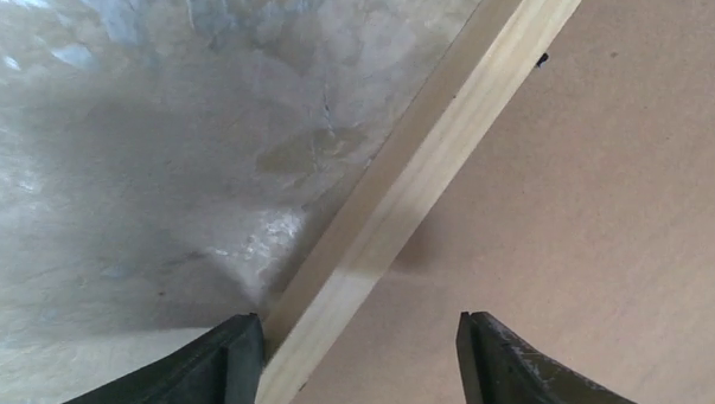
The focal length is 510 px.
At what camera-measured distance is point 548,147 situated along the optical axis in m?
0.158

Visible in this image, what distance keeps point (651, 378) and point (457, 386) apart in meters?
0.137

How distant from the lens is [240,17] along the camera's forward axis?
11.3 cm

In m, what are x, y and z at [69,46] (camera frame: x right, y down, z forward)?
(-0.056, -0.030, 0.105)

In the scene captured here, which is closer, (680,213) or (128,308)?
(128,308)

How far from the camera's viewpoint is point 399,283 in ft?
0.528

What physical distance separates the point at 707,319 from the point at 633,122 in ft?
0.509

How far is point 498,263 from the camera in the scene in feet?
0.571

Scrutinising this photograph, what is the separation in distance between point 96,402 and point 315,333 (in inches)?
2.99

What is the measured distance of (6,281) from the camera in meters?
0.122

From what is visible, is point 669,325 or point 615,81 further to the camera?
point 669,325

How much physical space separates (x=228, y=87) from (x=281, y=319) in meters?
0.068

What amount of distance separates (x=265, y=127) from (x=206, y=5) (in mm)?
29

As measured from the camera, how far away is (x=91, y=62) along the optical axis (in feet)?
0.353

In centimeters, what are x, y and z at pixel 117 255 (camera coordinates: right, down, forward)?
(-5.9, 1.3, 12.8)

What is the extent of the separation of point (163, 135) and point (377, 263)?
0.220ft

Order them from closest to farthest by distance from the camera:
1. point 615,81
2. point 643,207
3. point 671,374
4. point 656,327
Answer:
point 615,81, point 643,207, point 656,327, point 671,374

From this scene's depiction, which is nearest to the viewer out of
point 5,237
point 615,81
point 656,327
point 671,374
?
point 5,237

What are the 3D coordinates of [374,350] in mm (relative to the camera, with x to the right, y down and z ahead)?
(6, 50, 170)

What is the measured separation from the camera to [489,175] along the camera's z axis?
15.4cm

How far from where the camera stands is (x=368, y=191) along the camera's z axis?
14.2cm

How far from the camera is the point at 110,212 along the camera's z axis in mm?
123

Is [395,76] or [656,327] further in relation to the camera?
[656,327]
